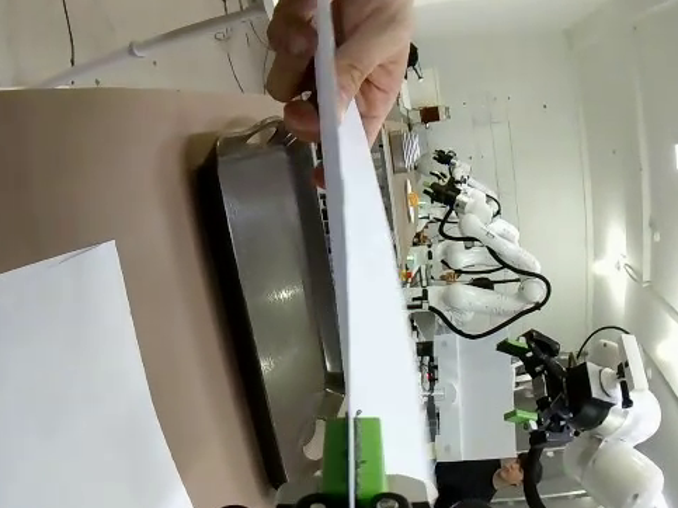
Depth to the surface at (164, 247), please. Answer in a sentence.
From the viewpoint of this photo, the surface at (164, 247) is 37.4 centimeters away.
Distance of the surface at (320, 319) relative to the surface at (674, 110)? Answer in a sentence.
Going straight from the surface at (674, 110) to the surface at (320, 319) covers 295.7 centimeters.
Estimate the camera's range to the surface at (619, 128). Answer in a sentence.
Seen from the camera, the surface at (619, 128) lies at a depth of 339.8 centimeters.
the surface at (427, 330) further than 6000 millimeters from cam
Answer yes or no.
no
